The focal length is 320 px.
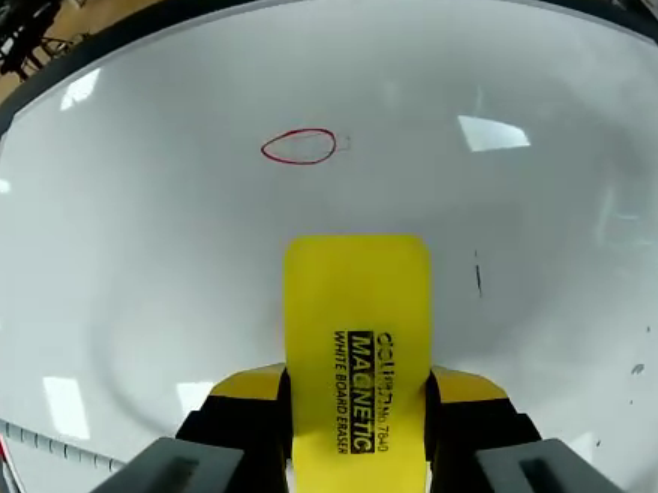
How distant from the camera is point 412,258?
10.2 cm

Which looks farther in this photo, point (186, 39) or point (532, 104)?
point (186, 39)

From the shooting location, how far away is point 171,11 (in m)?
0.211

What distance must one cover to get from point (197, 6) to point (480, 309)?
12.78 inches

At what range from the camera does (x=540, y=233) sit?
0.145 meters

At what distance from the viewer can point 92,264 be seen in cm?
16.0

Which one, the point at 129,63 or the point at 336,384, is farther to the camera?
the point at 129,63

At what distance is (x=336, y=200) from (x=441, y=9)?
0.607ft

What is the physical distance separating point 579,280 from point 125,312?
26.0 cm

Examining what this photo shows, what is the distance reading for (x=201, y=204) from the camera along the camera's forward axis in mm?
162

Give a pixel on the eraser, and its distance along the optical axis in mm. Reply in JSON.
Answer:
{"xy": [354, 361], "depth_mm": 95}

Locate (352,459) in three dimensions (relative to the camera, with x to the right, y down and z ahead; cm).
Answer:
(0.6, 7.2, 8.9)

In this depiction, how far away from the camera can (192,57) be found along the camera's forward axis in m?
0.189

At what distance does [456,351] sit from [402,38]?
20.0 cm

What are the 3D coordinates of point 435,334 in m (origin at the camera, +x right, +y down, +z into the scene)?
(0.049, 0.042, 0.139)

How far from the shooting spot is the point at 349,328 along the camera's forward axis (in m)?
0.097

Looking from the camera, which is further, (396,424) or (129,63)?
(129,63)

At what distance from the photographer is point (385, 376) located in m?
0.094
